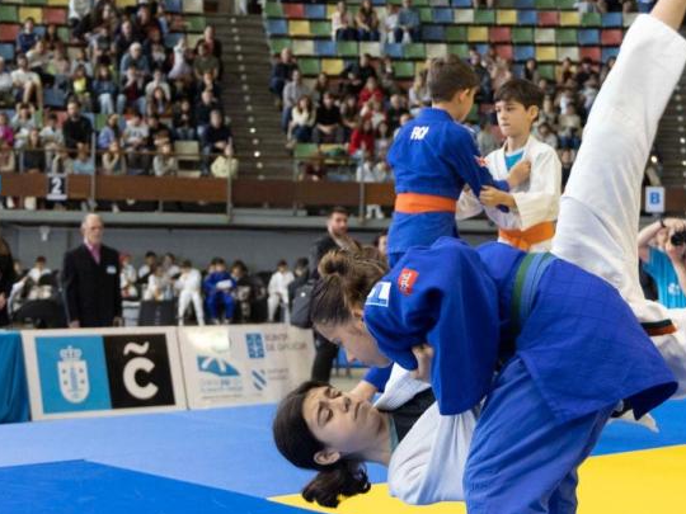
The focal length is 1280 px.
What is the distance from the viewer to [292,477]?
5647 millimetres

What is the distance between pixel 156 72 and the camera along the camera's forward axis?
1972 cm

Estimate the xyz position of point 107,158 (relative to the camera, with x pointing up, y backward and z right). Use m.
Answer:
(1.27, -16.72, -3.01)

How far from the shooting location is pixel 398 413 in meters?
3.48

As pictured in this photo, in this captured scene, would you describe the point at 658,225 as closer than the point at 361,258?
No

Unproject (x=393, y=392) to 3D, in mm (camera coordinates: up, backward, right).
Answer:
(-367, -3459, 136)

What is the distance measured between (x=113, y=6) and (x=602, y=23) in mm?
8748

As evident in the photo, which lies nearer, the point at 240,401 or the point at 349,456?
the point at 349,456

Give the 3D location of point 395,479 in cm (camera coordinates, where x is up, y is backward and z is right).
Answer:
(-57, -328, 14)

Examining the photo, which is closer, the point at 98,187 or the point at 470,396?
the point at 470,396

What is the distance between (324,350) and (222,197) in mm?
8420

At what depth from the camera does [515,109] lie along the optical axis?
5.63m

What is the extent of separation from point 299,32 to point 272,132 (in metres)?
2.98

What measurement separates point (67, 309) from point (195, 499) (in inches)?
199

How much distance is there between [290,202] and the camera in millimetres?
17413

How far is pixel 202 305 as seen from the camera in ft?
54.9

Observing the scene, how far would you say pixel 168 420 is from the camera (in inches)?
299

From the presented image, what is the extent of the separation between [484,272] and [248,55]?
1987cm

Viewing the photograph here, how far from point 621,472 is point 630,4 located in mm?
19436

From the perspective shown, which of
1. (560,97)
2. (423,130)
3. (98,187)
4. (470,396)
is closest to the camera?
(470,396)

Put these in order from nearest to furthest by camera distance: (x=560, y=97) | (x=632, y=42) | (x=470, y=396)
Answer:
(x=470, y=396)
(x=632, y=42)
(x=560, y=97)

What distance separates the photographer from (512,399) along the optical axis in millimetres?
2873

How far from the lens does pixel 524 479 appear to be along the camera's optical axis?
2812mm
